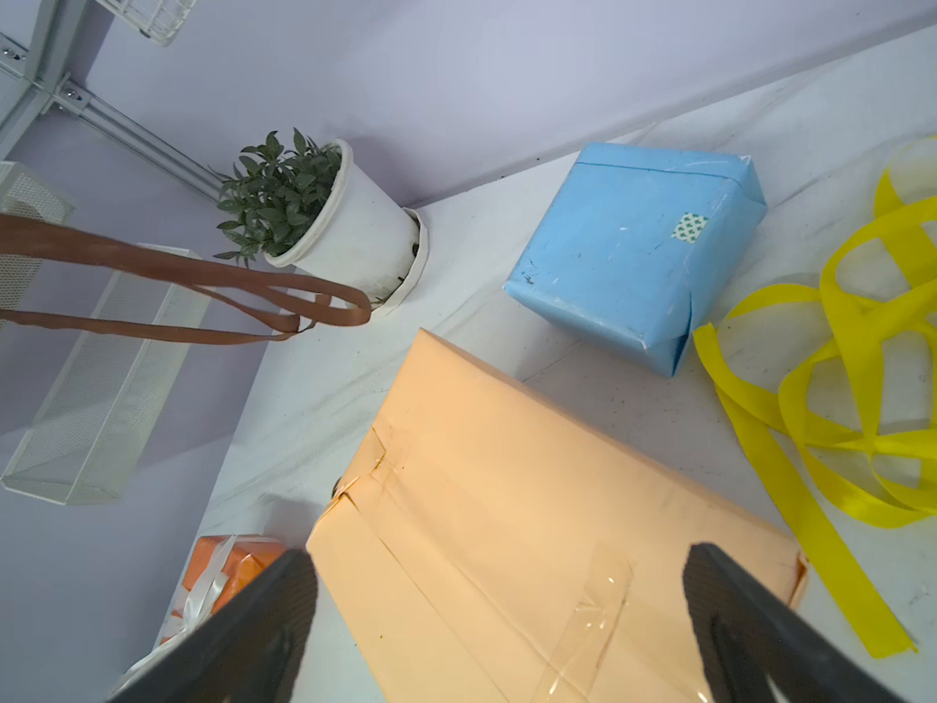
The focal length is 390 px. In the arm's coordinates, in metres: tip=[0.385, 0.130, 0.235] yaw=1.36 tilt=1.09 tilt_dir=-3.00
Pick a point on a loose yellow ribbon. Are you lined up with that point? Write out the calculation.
Loose yellow ribbon: pixel (862, 351)
Spot straight below the gripper: (618, 577)
Offset right in the image: about 0.124 m
Offset up in the image: about 0.107 m
Image right, in the arm's axes = (cos(yaw), sin(yaw)) = (cos(1.36), sin(1.36)) = (0.209, 0.978)
Image up, in the arm's axes = (-sin(yaw), cos(yaw)) = (-0.978, 0.209)
Move = offset right * image right + offset up * image up = 0.124 * (0.209, 0.978) + 0.107 * (-0.978, 0.209) = (-0.079, 0.144) m
Target = tip + move = (0.385, 0.130) + (-0.079, 0.144) = (0.306, 0.274) m
Distance to move = sqrt((-0.079)^2 + 0.144^2) = 0.164 m
Lined up (within 0.02 m)? 0.164 >= 0.02, so no
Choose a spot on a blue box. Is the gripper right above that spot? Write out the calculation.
Blue box: pixel (632, 255)
Spot straight below the gripper: (618, 577)
Offset right in the image: about 0.021 m
Offset up in the image: about 0.182 m
Image right, in the arm's axes = (cos(yaw), sin(yaw)) = (cos(1.36), sin(1.36)) = (0.209, 0.978)
Image up, in the arm's axes = (-sin(yaw), cos(yaw)) = (-0.978, 0.209)
Move = offset right * image right + offset up * image up = 0.021 * (0.209, 0.978) + 0.182 * (-0.978, 0.209) = (-0.174, 0.059) m
Target = tip + move = (0.385, 0.130) + (-0.174, 0.059) = (0.211, 0.189) m
Distance to move = sqrt((-0.174)^2 + 0.059^2) = 0.184 m
Lined up (within 0.02 m)? 0.184 >= 0.02, so no
